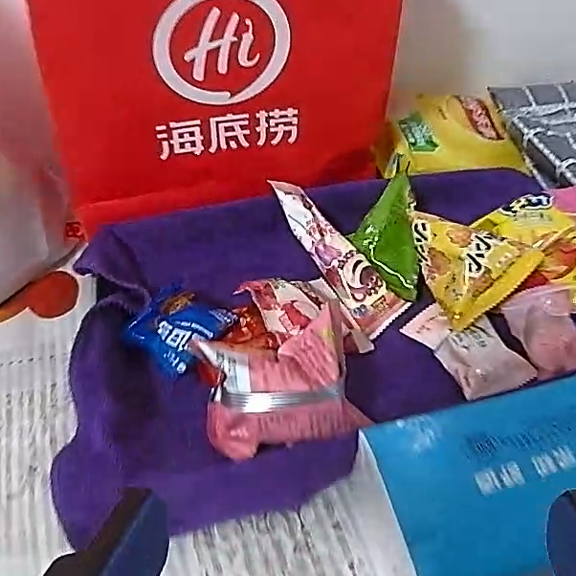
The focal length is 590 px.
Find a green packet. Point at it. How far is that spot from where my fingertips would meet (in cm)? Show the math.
Where the fingertips would meet: pixel (356, 495), depth ≈ 13.1 cm
Green packet: pixel (387, 240), depth ≈ 37.2 cm
Ahead = object depth − fingertip depth = 37.2 − 13.1 = 24.1 cm
Right of the fingertips ≈ 1.9 cm
Down from the fingertips ≈ -10.0 cm
Total distance = √(ahead² + right² + down²) = √(24.1² + 1.9² + (-10.0)²) = 26.2 cm
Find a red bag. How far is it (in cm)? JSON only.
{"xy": [216, 2], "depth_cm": 29.3}
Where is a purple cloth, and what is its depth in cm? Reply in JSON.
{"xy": [137, 421], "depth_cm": 28.8}
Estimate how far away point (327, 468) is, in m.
0.280
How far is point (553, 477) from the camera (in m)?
0.242
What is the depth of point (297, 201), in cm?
37.6
